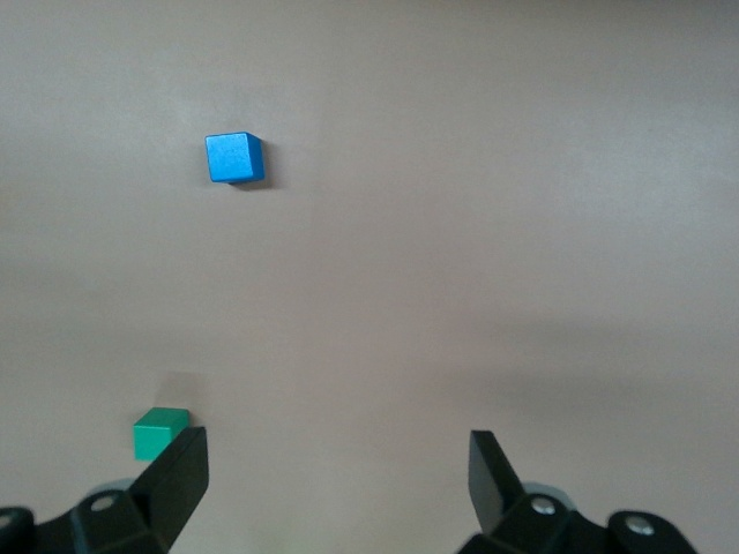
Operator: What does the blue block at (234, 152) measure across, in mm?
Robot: 58 mm.
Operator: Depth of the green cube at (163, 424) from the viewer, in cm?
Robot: 56.1 cm.
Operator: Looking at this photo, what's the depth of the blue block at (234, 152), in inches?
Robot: 19.2 in.
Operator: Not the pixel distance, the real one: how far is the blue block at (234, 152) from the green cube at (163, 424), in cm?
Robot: 34.9 cm.
